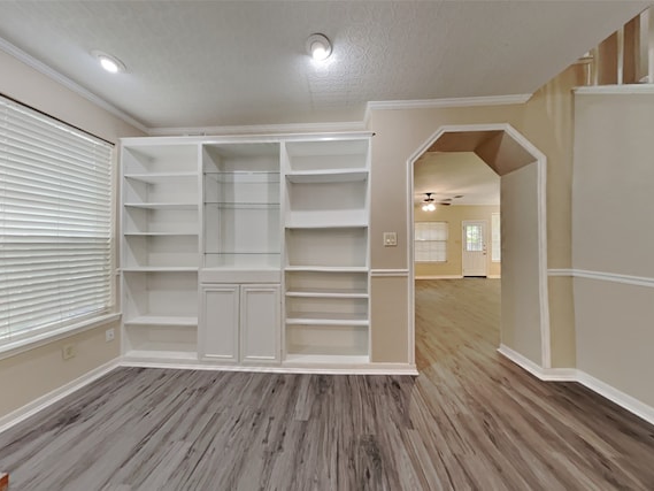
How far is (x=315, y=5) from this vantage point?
1.40 meters

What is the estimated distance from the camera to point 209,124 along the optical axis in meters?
2.79

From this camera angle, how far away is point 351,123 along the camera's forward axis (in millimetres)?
2796

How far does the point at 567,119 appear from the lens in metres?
2.22

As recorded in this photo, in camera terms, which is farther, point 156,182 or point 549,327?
point 156,182

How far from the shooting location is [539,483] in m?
1.29

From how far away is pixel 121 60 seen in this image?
5.99 ft

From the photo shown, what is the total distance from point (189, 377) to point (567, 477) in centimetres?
271

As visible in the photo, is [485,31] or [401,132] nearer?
[485,31]

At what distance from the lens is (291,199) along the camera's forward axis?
2701 millimetres

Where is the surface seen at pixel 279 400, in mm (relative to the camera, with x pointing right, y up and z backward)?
(-370, -1211, -1958)

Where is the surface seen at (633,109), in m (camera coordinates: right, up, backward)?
(2.26, 1.00, -1.85)

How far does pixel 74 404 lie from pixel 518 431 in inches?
126

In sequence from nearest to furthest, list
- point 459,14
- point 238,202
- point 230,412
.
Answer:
point 459,14, point 230,412, point 238,202

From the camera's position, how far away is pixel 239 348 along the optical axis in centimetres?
243

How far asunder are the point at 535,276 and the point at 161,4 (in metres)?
3.44

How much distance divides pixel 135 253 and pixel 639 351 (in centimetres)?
439

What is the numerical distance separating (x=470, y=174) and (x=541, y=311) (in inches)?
137

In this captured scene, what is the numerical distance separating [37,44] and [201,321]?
2.35 m

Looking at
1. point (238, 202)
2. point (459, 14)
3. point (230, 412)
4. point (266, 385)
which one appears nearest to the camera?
point (459, 14)

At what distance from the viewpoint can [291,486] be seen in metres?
1.26

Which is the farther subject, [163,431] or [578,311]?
[578,311]

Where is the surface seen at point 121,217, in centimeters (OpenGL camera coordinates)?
(-208, 28, -252)
